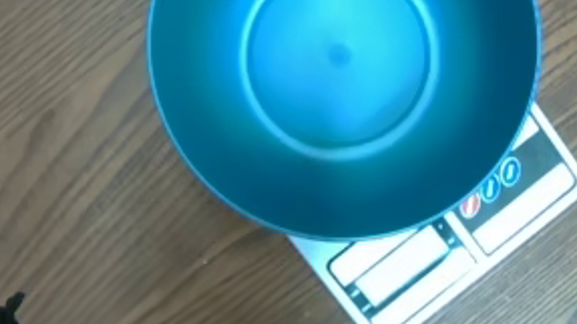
range to the surface at <475, 306>: 0.379 m
measured depth of the surface at <503, 234>: 0.362 m
lens-to-surface at <39, 107> distance: 0.381 m
